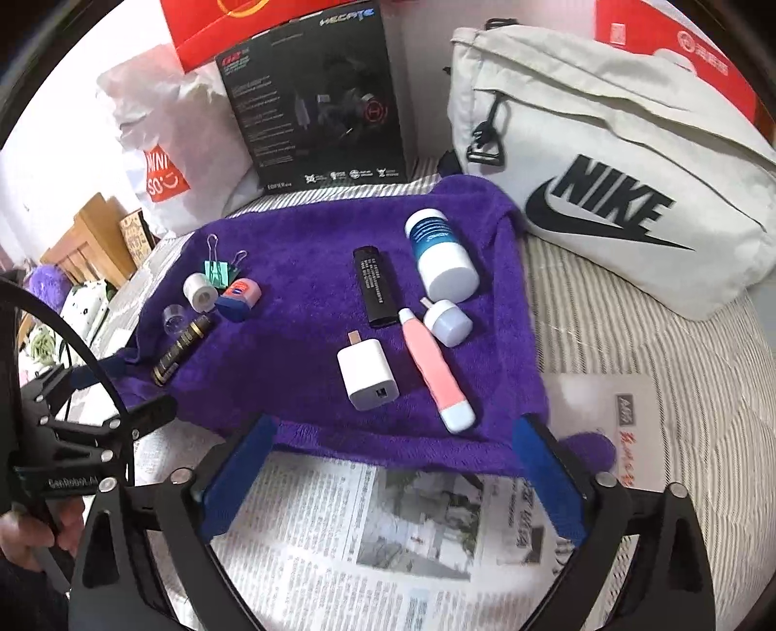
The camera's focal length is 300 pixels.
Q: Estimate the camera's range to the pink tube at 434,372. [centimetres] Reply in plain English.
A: Measured from the camera, the pink tube at 434,372 is 16.7 centimetres away.
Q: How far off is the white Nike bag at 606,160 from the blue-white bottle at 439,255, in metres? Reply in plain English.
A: The blue-white bottle at 439,255 and the white Nike bag at 606,160 are 0.149 metres apart.
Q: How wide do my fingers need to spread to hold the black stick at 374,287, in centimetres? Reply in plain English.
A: A grasp on the black stick at 374,287 requires a jaw opening of about 2.2 centimetres.
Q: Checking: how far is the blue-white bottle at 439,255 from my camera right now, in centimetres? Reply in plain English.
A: The estimated depth of the blue-white bottle at 439,255 from the camera is 19.0 centimetres.
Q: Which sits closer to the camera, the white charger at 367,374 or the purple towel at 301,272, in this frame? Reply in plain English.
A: Between the white charger at 367,374 and the purple towel at 301,272, the one more in the foreground is the white charger.
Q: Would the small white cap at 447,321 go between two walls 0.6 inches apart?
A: no
